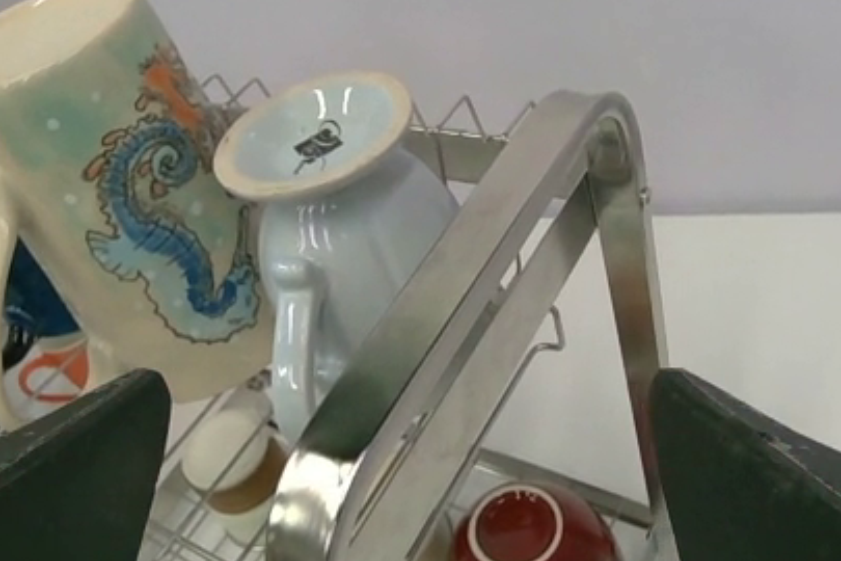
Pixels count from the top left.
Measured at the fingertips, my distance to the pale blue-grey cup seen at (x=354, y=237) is 10 centimetres.
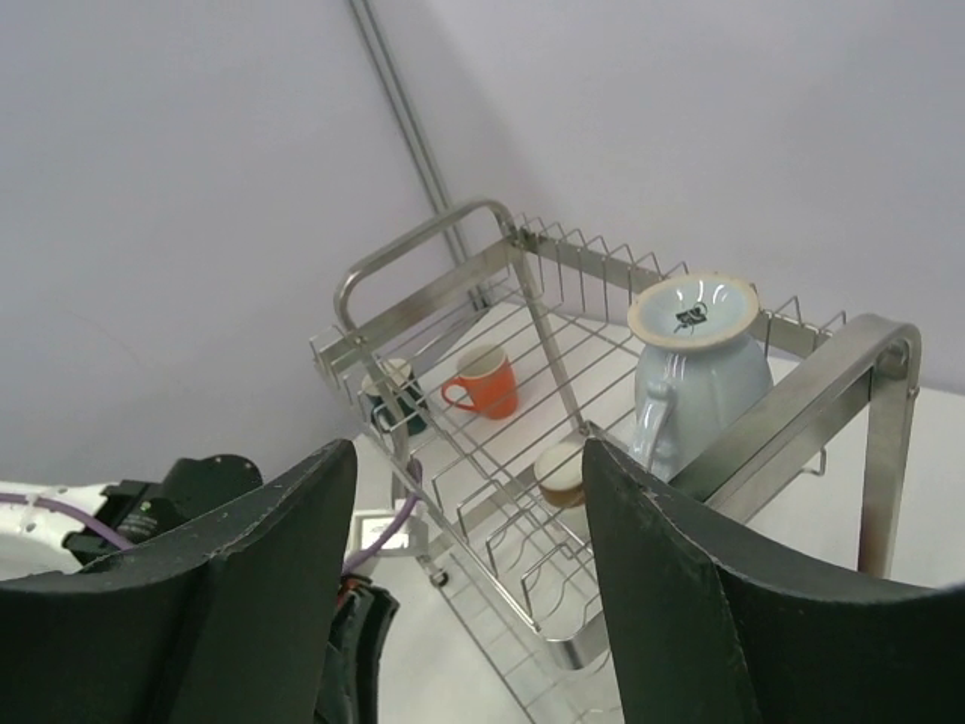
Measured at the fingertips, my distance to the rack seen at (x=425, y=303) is 44 centimetres.
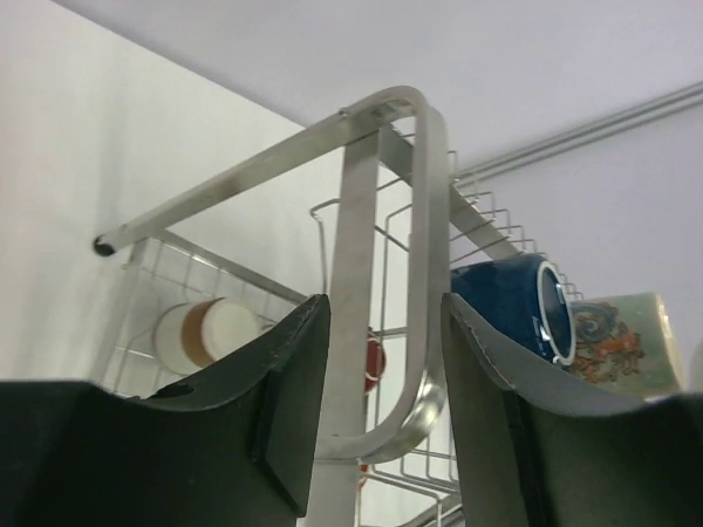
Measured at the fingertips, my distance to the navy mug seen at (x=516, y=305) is 16 centimetres.
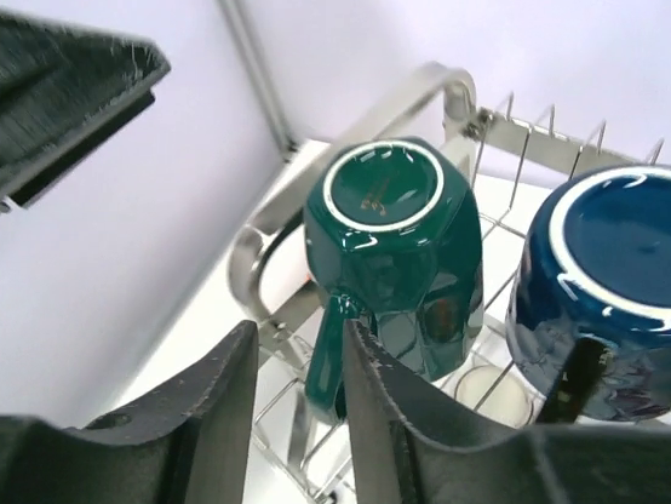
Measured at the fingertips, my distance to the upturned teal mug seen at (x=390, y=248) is 5 centimetres.
